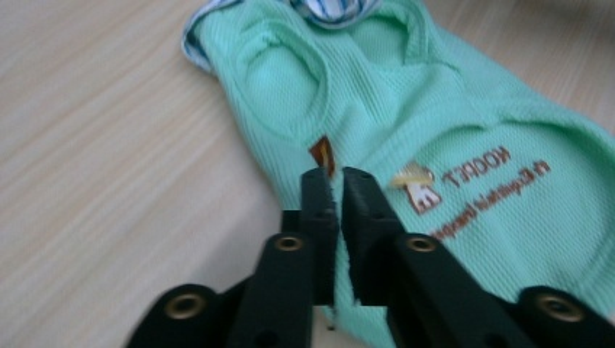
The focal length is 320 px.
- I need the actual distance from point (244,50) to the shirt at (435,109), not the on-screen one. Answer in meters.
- 0.113 meters
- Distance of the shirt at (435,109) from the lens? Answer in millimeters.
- 168 millimeters
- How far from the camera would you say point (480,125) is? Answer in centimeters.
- 17.3 centimeters
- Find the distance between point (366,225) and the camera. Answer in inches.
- 3.0 inches
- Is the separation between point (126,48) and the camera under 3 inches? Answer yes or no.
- no
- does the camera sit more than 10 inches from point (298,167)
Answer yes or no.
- no
